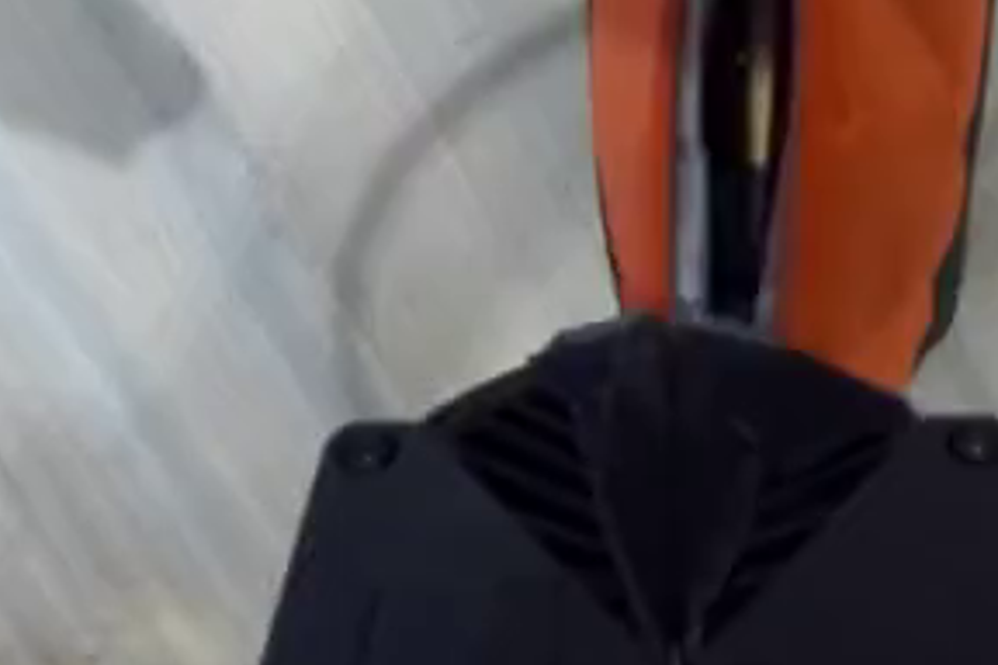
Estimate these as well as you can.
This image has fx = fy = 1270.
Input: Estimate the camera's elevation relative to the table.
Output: about 0.303 m
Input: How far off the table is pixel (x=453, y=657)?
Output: about 0.210 m
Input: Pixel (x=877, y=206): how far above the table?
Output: about 0.085 m
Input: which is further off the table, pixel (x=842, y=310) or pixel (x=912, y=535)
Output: pixel (x=912, y=535)
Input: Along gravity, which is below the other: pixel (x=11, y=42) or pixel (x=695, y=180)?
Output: pixel (x=11, y=42)
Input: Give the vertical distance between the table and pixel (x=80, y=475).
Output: about 0.000 m
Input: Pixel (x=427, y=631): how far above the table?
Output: about 0.207 m
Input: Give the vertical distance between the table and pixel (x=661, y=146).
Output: about 0.096 m
